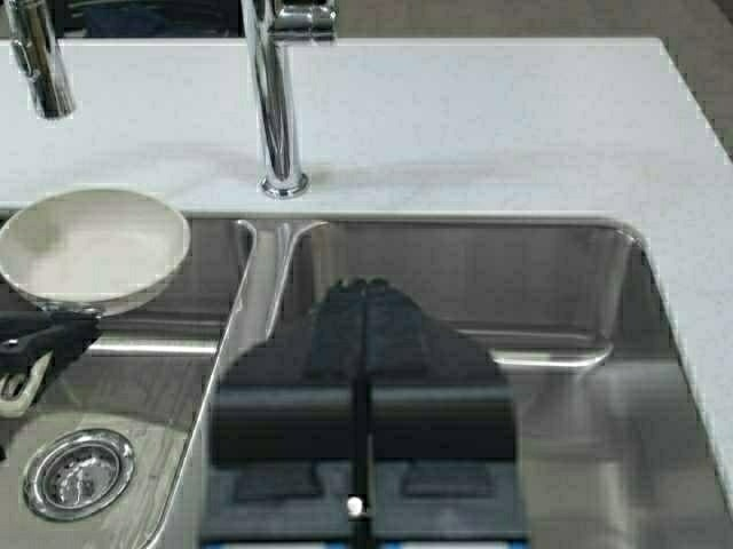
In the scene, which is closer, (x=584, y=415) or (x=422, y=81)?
(x=584, y=415)

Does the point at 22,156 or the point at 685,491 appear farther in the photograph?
the point at 22,156

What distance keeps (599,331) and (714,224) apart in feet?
0.553

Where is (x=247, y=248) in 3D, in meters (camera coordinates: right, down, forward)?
(-0.162, -0.008, 0.798)

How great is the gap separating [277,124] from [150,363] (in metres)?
0.334

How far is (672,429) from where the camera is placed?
0.622 meters

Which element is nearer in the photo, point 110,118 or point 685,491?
point 685,491

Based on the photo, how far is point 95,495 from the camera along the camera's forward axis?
0.756 metres

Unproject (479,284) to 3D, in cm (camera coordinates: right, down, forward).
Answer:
(9.1, 3.1, 82.4)

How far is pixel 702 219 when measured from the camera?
2.475 ft

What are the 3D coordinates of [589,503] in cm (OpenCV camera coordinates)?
(18.5, 24.0, 70.9)

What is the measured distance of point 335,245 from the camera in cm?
80.5

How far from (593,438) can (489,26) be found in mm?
2561

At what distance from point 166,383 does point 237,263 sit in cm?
17.0

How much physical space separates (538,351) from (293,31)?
441 millimetres

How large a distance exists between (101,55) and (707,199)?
2.918 ft

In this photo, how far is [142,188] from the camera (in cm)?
83.1

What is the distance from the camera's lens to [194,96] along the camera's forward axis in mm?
1004

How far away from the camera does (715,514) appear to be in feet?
1.735

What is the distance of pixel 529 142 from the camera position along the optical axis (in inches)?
34.70

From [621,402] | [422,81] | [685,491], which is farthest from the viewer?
[422,81]

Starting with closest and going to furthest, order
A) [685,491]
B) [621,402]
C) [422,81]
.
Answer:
[685,491] → [621,402] → [422,81]

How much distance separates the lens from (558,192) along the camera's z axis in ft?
2.612
